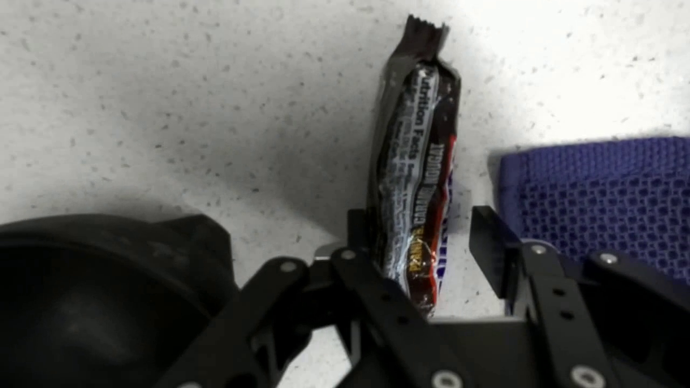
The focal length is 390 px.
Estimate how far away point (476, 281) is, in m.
0.187
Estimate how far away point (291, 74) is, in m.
0.154
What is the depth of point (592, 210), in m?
0.167
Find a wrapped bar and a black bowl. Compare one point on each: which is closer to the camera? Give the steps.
Wrapped bar: pixel (415, 178), depth ≈ 14.2 cm
Black bowl: pixel (102, 312), depth ≈ 18.7 cm
Comparison: 14.2 < 18.7
Closer: wrapped bar
